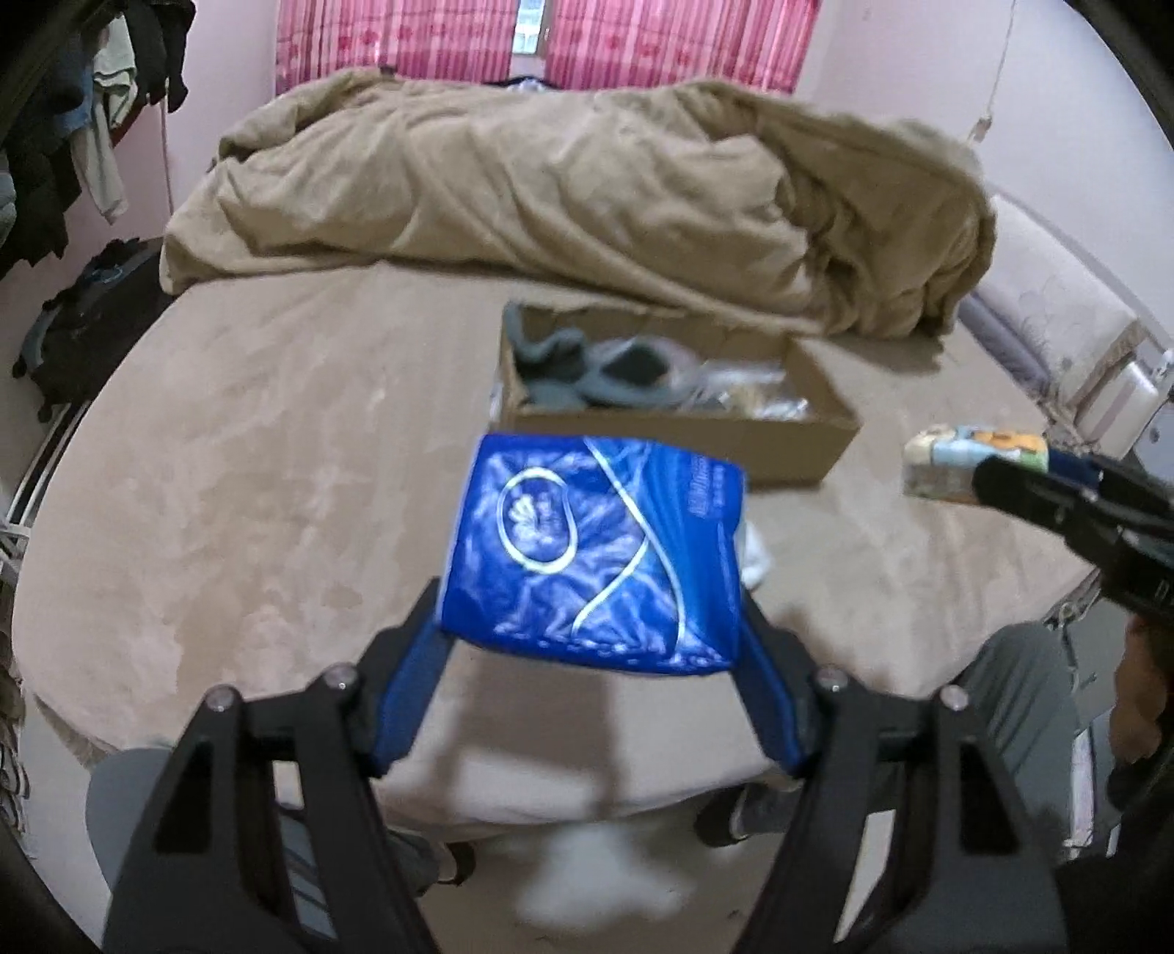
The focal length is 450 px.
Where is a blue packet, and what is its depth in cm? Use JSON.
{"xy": [593, 551], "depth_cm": 10.3}
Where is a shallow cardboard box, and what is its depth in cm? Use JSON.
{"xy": [776, 452], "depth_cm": 28.7}
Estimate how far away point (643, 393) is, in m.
0.273
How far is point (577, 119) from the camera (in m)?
0.495
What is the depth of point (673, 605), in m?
0.099
